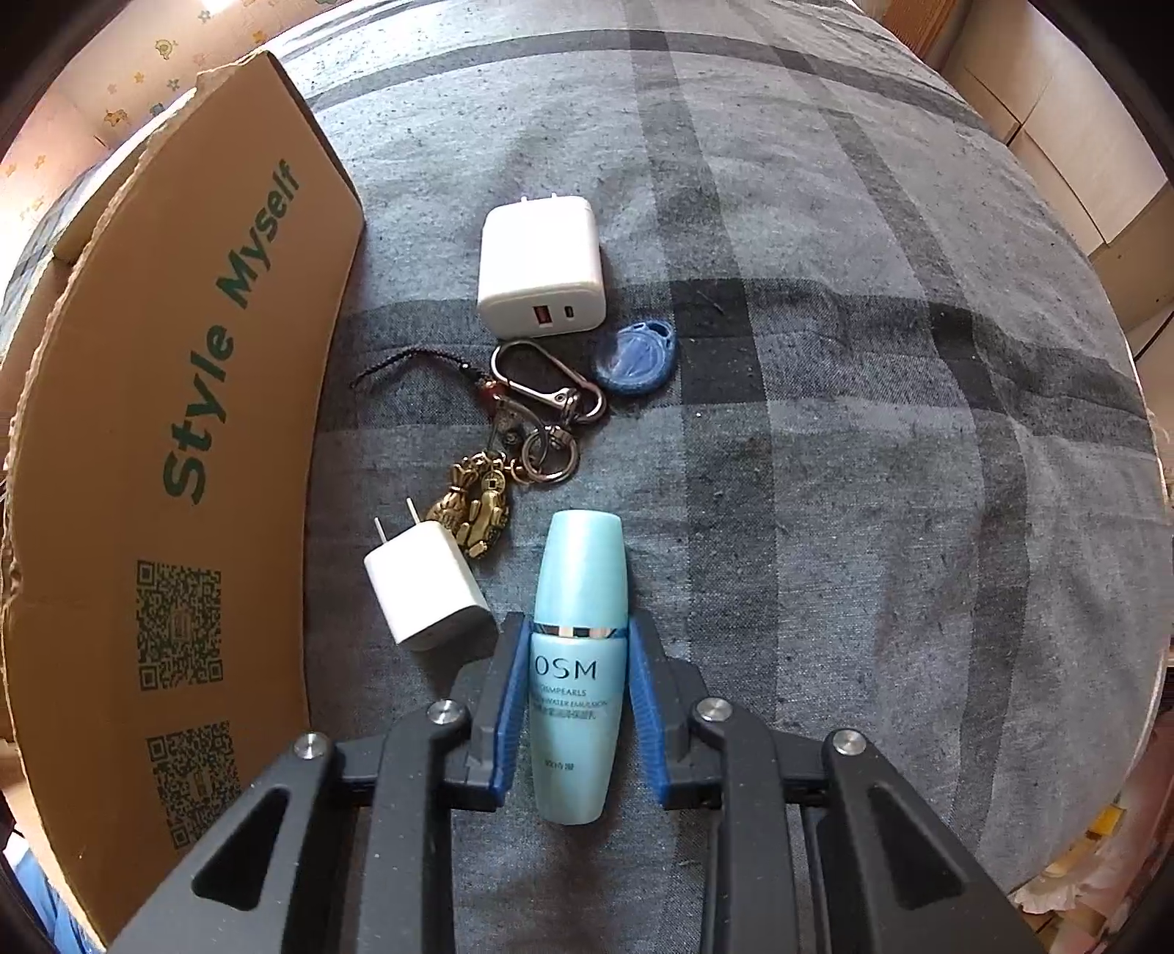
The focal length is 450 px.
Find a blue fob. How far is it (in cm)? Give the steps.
Position in the image: (634, 357)
Edges: (593, 358), (677, 358)
Size in pixels = 677 - 593 = 84 px
Physical size ≈ 2.8 cm
Distance = focal length * physical size / size in pixels = 450 * 2.8 / 84 = 15.0 cm
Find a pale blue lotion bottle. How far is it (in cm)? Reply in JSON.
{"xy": [583, 556], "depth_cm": 11.6}
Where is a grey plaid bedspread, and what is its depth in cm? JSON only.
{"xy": [845, 440], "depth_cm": 12.9}
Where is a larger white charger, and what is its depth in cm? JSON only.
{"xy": [542, 268], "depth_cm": 13.3}
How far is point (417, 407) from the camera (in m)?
0.147
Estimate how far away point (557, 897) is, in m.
0.109
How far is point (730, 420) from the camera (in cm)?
13.5
